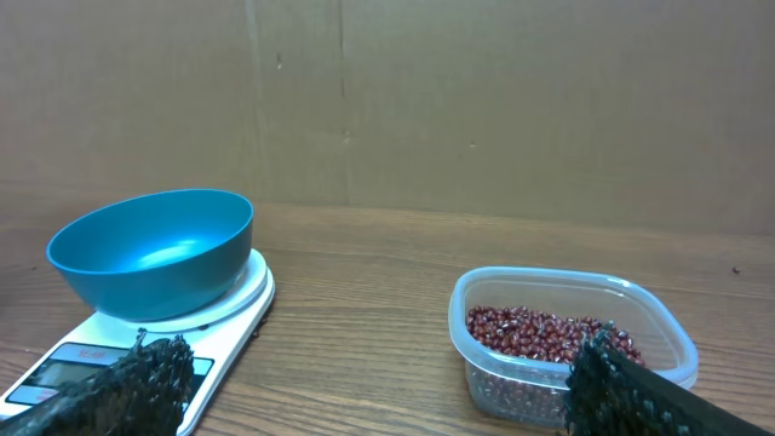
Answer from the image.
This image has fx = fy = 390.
If the gripper were to line up with the blue bowl at (149, 256), would it shift left or right?
left
How far does the TCP still need to travel forward to reach the level of the white scale at (216, 328) in m?
roughly 0.201 meters
sideways offset the white scale at (216, 328) vs gripper
I need it in m.
left by 0.150 meters
Would the blue bowl at (149, 256) remain out ahead of the end effector after it moves 0.7 meters forward? (Y/N)
N
